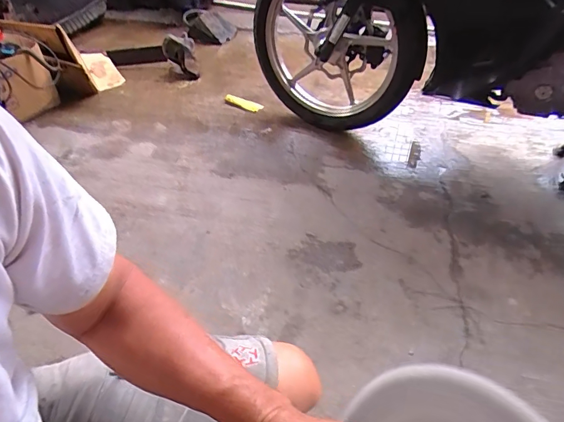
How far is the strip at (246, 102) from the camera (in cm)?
159.7
